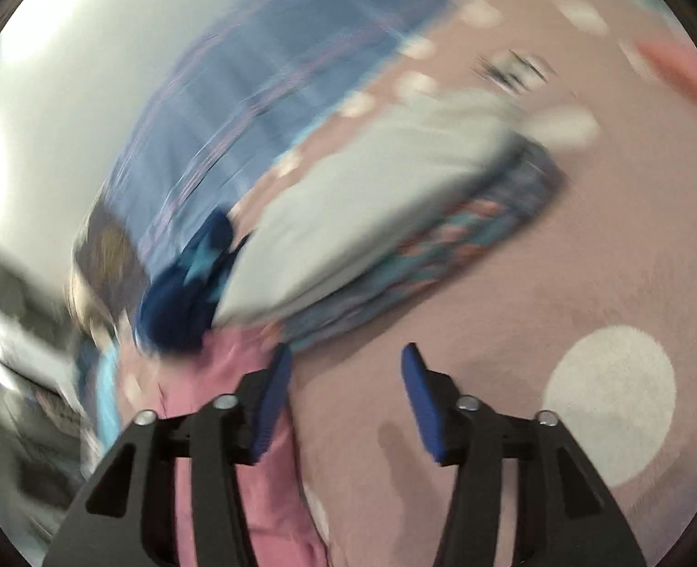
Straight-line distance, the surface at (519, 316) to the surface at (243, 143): 78.8 cm.
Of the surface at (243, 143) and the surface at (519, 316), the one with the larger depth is the surface at (243, 143).
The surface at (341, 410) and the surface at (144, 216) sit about 103.8 cm from each other.
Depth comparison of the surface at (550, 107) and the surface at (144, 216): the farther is the surface at (144, 216).
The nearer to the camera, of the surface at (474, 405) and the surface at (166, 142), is the surface at (474, 405).
